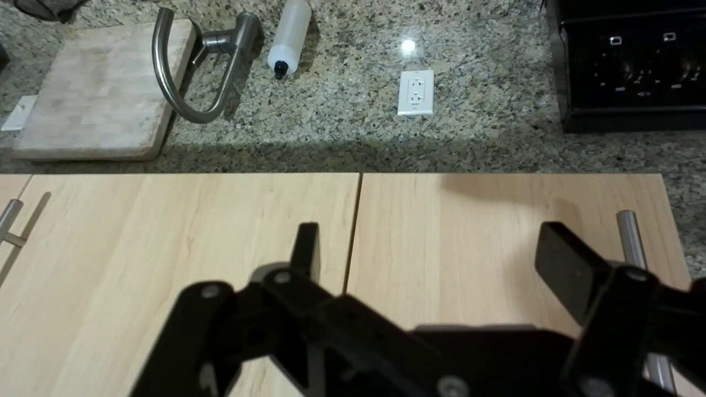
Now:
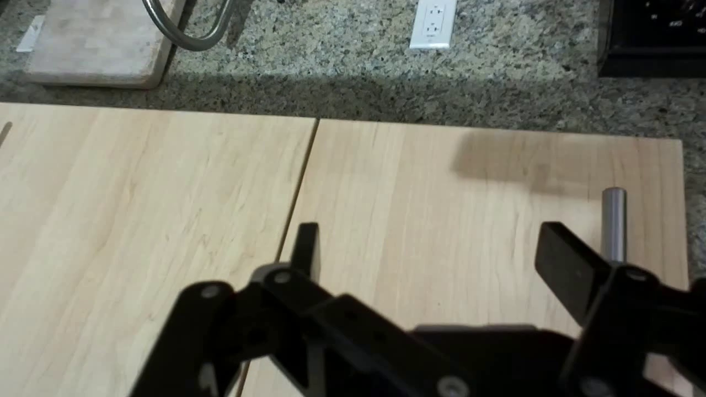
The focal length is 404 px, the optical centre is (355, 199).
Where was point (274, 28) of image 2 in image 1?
[270, 102]
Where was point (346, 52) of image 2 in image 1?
[340, 120]
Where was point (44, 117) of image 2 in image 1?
[87, 185]
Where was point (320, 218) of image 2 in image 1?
[377, 256]
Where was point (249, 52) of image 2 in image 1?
[247, 123]
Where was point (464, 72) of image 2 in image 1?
[449, 134]
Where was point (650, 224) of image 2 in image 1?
[653, 239]
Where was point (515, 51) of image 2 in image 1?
[490, 114]
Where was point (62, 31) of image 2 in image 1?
[56, 110]
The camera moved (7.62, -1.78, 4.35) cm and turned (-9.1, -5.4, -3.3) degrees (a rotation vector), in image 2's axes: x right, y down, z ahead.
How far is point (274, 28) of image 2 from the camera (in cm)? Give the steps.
Match in image 1: (270, 102)
Lens distortion: small
With the camera's turn undone = (270, 102) rotated by (9.1, 5.4, 3.3) degrees = (313, 29)
Shift in x = 313 - 274 = 39 px
Pixels from centre = 313 - 355 = -42 px
Depth = (focal length * move right - pixels from centre * move ahead) / shift = (404 * 7.62 - (-42) * 4.35) / 39 = (3078.48 - (-182.7)) / 39 = 3261.18 / 39 = 83.6 cm
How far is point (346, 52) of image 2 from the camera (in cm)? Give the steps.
Match in image 1: (340, 120)
Lens distortion: small
With the camera's turn undone = (340, 120) rotated by (9.1, 5.4, 3.3) degrees = (385, 51)
Shift in x = 385 - 346 = 39 px
Pixels from centre = 385 - 355 = 30 px
Depth = (focal length * move right - pixels from centre * move ahead) / shift = (404 * 7.62 - 30 * 4.35) / 39 = (3078.48 - 130.5) / 39 = 2947.98 / 39 = 75.6 cm
